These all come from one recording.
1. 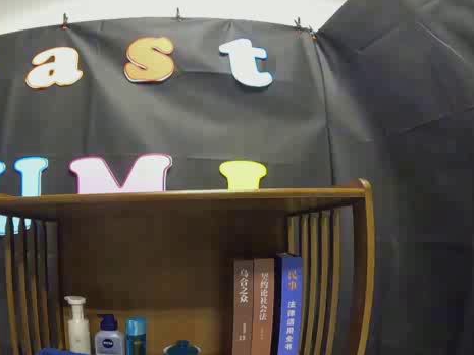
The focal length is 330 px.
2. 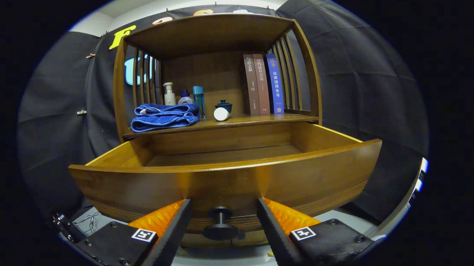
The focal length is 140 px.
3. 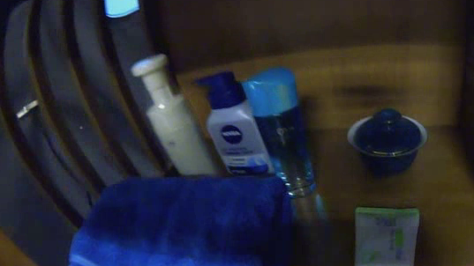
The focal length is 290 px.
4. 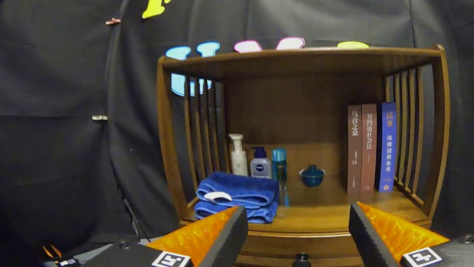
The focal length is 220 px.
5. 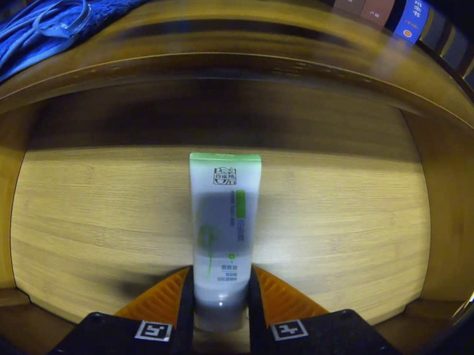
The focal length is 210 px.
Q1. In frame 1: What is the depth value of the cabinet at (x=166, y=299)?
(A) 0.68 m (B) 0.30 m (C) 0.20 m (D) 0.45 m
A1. (A)

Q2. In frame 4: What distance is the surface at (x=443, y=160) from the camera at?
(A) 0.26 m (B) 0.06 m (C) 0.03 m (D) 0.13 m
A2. (A)

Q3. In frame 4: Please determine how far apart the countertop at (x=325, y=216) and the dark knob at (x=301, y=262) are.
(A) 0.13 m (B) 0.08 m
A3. (A)

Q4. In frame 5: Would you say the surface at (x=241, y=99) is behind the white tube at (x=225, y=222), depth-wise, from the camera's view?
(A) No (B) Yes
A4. (B)

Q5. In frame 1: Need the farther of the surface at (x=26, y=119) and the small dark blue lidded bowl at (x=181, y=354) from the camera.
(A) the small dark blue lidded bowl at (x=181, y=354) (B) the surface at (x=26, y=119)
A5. (B)

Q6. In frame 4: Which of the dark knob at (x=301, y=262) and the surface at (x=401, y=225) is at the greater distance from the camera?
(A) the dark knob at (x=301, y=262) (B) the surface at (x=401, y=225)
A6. (A)

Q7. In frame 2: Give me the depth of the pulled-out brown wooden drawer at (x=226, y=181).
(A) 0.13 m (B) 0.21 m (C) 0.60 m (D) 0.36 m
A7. (A)

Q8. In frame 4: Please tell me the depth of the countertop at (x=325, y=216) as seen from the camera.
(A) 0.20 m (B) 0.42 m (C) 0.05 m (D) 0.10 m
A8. (B)

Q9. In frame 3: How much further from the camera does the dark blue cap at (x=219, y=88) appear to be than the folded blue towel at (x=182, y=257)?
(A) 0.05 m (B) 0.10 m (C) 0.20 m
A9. (B)

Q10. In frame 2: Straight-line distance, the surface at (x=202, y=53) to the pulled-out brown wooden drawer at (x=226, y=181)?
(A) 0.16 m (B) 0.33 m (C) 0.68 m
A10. (C)

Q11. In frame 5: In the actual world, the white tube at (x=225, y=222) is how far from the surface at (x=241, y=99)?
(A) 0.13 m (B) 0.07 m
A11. (A)

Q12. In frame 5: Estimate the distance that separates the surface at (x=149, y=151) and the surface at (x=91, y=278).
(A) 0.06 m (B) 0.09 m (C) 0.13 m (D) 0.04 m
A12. (C)

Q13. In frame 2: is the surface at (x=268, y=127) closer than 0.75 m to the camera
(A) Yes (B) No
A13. (A)

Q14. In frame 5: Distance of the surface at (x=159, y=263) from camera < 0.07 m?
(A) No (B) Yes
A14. (A)

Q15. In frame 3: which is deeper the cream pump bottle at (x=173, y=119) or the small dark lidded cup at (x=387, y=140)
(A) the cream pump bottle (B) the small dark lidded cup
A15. (A)

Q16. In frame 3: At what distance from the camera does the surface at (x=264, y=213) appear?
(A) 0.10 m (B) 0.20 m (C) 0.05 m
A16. (B)

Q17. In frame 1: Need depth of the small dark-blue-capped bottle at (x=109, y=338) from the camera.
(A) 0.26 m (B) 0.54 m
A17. (B)

